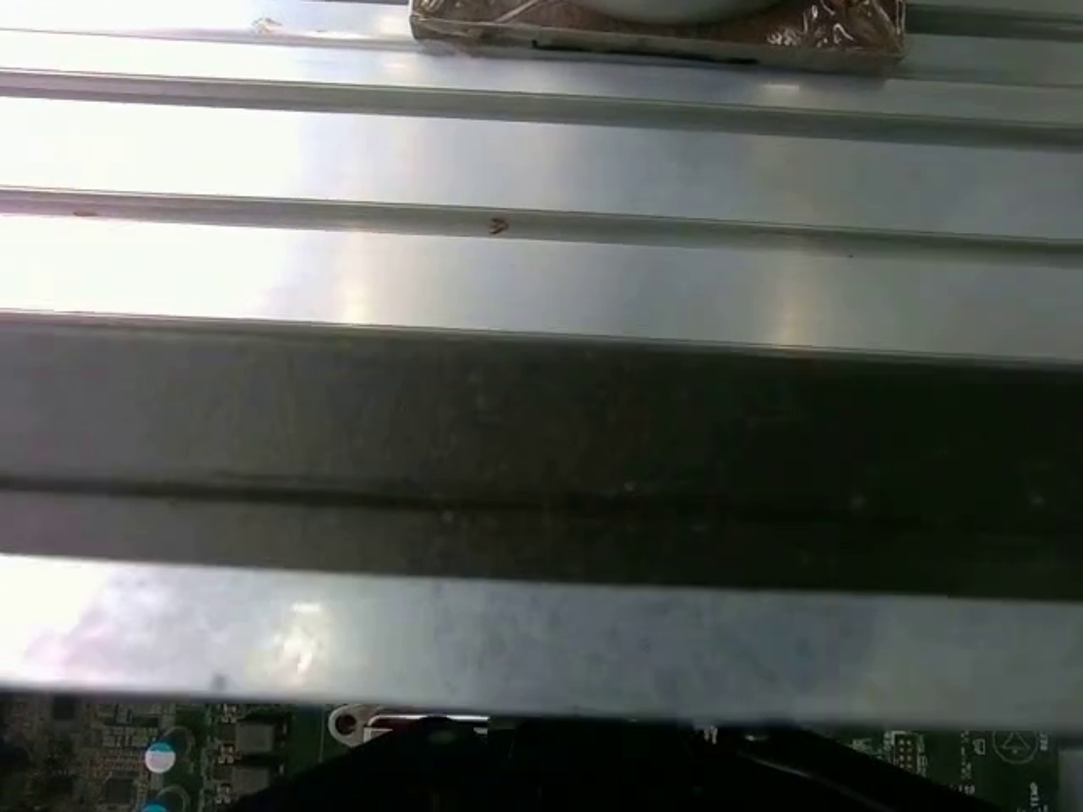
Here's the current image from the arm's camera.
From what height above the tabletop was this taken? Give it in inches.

Approximately 8.2 inches

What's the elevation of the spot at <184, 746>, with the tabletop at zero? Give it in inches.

Approximately 1.0 inches

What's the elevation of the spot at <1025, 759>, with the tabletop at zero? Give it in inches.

Approximately 1.0 inches

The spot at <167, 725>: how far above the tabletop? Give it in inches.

Approximately 0.9 inches

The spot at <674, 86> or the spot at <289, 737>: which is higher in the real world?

The spot at <289, 737>

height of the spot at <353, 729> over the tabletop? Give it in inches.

Approximately 0.9 inches

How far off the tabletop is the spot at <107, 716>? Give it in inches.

Approximately 0.9 inches

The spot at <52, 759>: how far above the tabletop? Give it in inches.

Approximately 0.9 inches

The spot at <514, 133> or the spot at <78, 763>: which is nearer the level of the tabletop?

The spot at <514, 133>

